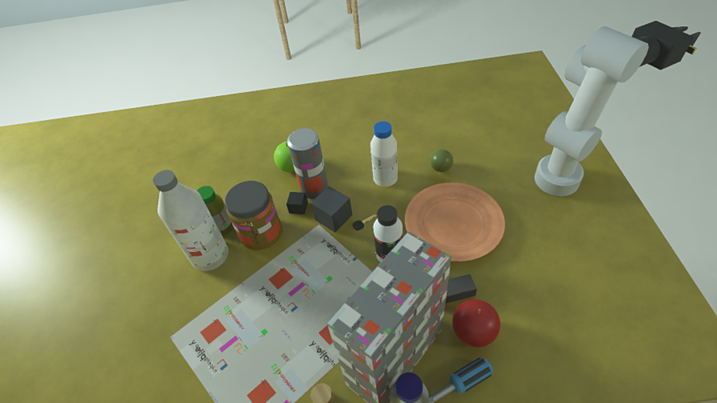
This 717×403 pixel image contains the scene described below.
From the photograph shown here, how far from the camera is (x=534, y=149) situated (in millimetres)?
904

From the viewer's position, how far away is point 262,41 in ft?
8.728

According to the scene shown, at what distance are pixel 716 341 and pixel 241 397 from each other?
2.166 ft

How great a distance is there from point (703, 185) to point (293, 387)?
1817 millimetres

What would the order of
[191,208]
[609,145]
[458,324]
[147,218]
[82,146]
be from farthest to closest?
[609,145]
[82,146]
[147,218]
[191,208]
[458,324]

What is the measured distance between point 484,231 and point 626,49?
334 mm

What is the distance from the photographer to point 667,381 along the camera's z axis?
0.619 meters

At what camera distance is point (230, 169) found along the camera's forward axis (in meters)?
0.936

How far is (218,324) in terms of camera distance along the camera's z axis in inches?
28.51

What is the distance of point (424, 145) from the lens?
935mm

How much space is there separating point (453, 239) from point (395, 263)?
0.900 feet

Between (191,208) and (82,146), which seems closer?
(191,208)

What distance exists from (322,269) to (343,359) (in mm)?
232

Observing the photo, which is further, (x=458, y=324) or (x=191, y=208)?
(x=191, y=208)

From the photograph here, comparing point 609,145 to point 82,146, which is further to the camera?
point 609,145

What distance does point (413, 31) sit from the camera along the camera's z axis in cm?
260.1

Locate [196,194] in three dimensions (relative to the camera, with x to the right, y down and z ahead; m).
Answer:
(-0.242, -0.010, 0.702)

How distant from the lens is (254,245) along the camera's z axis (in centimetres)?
78.8

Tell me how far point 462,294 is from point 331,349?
0.211 m

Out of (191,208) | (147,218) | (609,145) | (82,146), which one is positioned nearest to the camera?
(191,208)

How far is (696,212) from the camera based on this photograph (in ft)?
5.572

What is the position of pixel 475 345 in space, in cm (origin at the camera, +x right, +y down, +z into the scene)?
(16.0, 19.7, 64.1)

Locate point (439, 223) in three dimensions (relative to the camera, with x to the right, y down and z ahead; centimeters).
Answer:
(13.9, 3.8, 80.6)
